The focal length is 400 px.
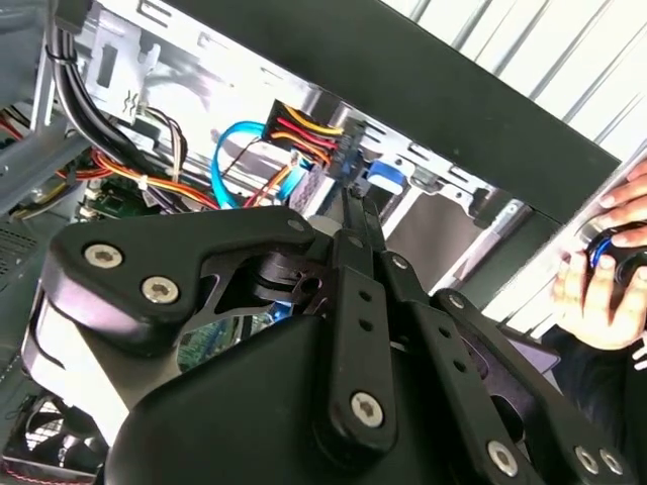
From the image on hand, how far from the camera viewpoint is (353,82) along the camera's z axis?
0.149 meters

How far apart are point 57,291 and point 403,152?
0.137 meters

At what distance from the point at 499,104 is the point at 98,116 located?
19.4 centimetres

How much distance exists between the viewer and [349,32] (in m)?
0.141

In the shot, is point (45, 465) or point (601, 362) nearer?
point (45, 465)

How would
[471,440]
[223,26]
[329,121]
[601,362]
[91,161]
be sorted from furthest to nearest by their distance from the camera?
[601,362] > [91,161] > [329,121] > [223,26] > [471,440]

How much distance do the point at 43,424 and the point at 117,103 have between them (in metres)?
0.291

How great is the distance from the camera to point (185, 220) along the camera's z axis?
92 mm

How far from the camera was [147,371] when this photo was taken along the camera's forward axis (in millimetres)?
69

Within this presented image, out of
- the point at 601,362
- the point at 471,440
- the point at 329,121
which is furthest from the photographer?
the point at 601,362

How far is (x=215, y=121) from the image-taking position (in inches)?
12.89

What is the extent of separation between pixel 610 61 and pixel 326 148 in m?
0.290

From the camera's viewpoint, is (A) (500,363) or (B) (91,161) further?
(B) (91,161)

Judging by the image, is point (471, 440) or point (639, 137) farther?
point (639, 137)

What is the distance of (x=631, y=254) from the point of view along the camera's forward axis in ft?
1.179

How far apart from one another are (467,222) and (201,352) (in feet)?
1.102

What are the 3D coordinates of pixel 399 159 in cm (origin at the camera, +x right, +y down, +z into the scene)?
(3.5, -3.7, 18.2)

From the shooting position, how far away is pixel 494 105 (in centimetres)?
15.6

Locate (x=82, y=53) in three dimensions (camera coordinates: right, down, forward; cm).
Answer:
(-15.0, -11.7, 24.6)

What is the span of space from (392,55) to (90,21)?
7.66 inches

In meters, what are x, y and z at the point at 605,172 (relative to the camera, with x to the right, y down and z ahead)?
(0.123, -0.030, 0.173)

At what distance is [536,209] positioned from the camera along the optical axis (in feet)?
0.593

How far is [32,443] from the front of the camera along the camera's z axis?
1.103 feet
